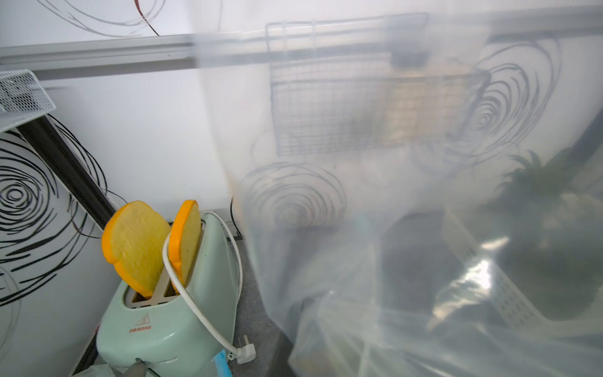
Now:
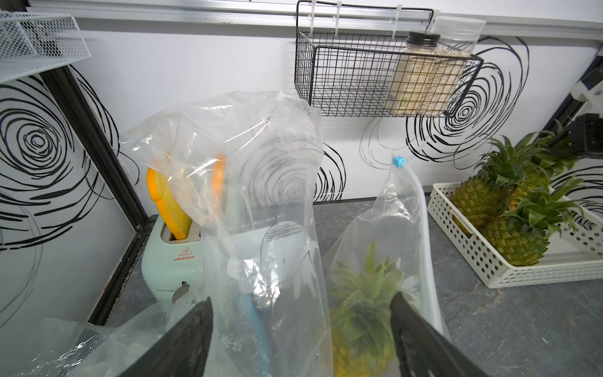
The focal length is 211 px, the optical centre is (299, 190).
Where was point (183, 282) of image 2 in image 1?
[137, 358]
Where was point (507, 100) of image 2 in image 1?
[535, 103]
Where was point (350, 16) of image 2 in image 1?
[330, 32]
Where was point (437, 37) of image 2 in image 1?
[426, 55]
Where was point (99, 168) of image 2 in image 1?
[87, 209]
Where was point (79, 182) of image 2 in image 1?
[64, 227]
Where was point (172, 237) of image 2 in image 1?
[138, 297]
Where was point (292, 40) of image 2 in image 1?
[267, 65]
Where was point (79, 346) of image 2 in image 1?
out of view
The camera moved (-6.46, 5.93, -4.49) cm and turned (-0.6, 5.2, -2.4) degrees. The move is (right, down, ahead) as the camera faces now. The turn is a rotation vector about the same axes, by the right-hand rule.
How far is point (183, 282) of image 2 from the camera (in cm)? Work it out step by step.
In image 1: (137, 358)
Lens distortion: small, but non-square pixels can throw off triangulation
Depth: about 27.0 cm
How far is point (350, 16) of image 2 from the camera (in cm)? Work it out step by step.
In image 1: (330, 32)
Lens distortion: small, but non-square pixels can throw off triangulation
Depth: about 37.7 cm
